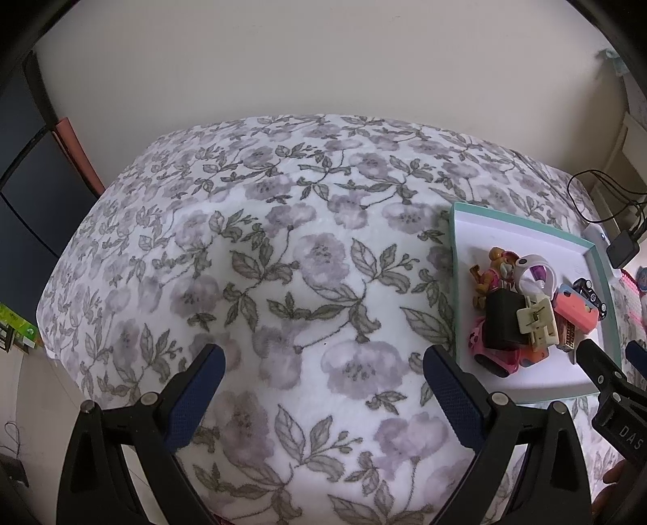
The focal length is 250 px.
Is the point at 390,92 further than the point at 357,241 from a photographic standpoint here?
Yes

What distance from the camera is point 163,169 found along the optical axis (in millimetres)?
462

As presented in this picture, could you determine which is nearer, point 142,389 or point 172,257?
point 142,389

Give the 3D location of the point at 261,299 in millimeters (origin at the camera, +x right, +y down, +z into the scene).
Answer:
(-65, 23, 261)

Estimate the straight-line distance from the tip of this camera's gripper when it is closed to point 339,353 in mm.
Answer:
103

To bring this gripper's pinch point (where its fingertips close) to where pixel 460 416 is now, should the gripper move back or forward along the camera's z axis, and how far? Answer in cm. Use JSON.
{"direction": "back", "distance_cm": 5.9}

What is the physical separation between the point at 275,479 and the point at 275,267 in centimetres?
22.6

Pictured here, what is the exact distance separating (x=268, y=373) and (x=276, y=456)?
8.2 cm

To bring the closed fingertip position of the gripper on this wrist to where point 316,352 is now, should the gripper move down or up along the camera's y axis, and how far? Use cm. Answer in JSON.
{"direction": "down", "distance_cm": 3.6}

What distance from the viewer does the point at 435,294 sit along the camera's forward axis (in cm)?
24.5

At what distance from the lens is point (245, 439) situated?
0.617 ft

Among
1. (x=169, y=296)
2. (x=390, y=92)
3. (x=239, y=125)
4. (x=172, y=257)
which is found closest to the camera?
(x=169, y=296)

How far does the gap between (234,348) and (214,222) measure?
19.1 cm

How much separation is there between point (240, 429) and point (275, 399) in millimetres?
47

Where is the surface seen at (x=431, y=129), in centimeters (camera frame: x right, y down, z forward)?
(22.8, -31.0, 41.6)

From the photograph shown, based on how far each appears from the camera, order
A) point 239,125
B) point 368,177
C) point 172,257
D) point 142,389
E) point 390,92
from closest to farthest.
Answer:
point 142,389, point 172,257, point 368,177, point 390,92, point 239,125

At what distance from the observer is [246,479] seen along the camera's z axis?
0.17 meters

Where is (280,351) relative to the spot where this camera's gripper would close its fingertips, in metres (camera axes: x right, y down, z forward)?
(-0.041, 0.036, 0.101)

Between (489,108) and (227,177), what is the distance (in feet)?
1.83

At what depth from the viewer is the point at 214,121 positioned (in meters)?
0.57

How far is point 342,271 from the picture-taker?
269 mm

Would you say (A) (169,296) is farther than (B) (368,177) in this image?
No

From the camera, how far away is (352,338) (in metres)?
0.23

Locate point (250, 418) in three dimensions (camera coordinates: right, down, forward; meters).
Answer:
(-0.068, 0.132, 0.198)

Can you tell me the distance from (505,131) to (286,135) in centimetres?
48.5

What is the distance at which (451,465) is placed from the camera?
6.08 inches

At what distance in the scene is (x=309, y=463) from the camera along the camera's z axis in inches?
6.85
